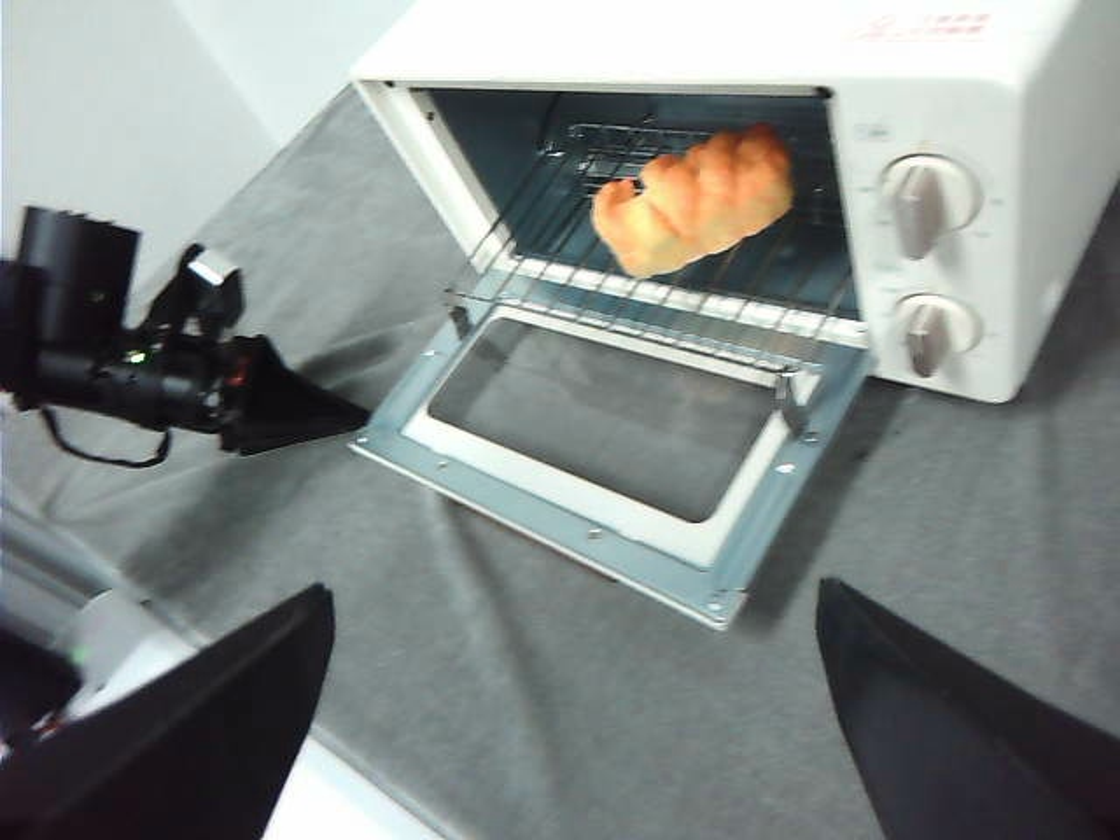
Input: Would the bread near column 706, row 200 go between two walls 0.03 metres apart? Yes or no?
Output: no
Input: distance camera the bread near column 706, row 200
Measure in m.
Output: 0.405 metres
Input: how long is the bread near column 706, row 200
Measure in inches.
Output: 4.1 inches
